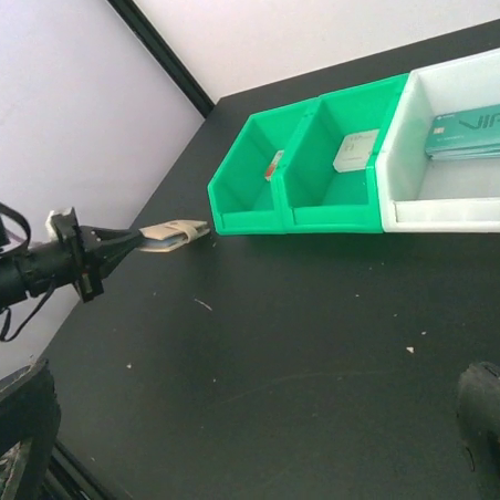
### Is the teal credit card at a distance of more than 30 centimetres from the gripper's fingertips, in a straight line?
Yes

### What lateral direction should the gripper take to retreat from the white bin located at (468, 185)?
Left

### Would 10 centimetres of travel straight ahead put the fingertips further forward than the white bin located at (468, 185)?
No

